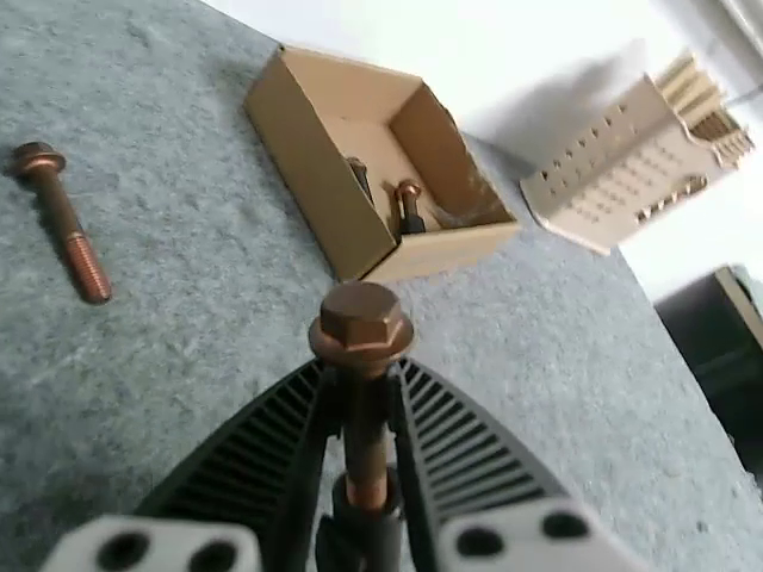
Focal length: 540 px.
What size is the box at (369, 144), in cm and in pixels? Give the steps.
Physical size ≈ 16.9 cm
Edges: (319, 54), (439, 271)
Size in pixels = √((439 - 319)² + (271 - 54)²) = 248 px
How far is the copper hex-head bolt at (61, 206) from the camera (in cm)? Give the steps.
Physical size ≈ 7.3 cm
Edges: (25, 144), (110, 289)
Size in pixels = √((110 - 25)² + (289 - 144)²) = 168 px
Distance = focal length × physical size / size in pixels = 540 × 7.3 / 168 = 23.5 cm
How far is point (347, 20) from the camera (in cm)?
45.6
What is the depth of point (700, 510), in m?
0.441
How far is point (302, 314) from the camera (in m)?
0.294
